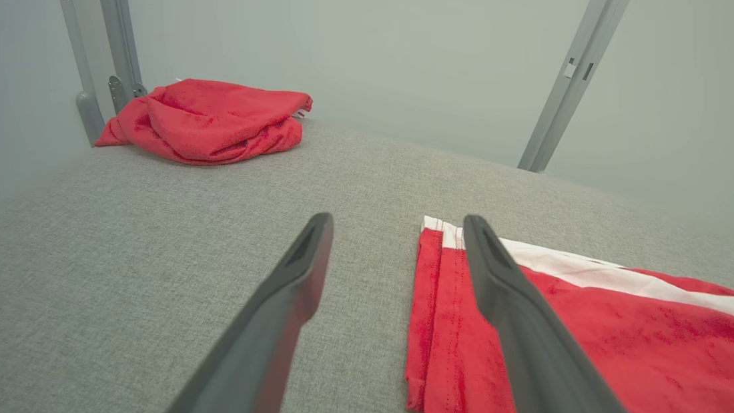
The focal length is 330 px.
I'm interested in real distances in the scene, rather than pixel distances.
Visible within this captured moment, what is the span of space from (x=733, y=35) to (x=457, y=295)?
82.3 cm

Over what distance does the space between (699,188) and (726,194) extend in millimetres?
70

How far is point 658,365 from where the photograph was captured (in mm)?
189

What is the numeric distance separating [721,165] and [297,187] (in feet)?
3.145

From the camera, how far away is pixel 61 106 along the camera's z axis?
658 mm

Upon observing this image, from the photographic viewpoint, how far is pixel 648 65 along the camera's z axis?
2.003 feet

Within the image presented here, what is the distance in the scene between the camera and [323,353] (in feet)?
0.636

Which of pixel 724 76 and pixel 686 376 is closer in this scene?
pixel 686 376

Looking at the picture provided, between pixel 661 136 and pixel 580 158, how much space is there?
0.172m

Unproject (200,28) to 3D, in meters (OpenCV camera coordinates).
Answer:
(-0.371, -0.398, 0.737)

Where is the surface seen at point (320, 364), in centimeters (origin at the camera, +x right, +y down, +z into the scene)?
(-2.7, 9.1, 18.9)

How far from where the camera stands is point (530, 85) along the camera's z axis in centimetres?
67.4

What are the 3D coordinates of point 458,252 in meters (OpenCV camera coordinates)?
(0.072, 0.036, 0.255)

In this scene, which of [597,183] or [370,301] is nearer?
[370,301]

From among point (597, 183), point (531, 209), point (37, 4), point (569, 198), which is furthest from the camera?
point (597, 183)

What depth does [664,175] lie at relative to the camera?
71.7 centimetres

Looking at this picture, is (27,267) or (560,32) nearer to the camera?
(27,267)

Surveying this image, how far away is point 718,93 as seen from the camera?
604 mm

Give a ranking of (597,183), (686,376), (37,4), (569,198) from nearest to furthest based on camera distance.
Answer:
1. (686,376)
2. (569,198)
3. (37,4)
4. (597,183)

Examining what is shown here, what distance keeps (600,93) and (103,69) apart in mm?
1093

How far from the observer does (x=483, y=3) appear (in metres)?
0.612

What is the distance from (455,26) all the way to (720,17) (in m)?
0.503

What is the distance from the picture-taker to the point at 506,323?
0.071 metres
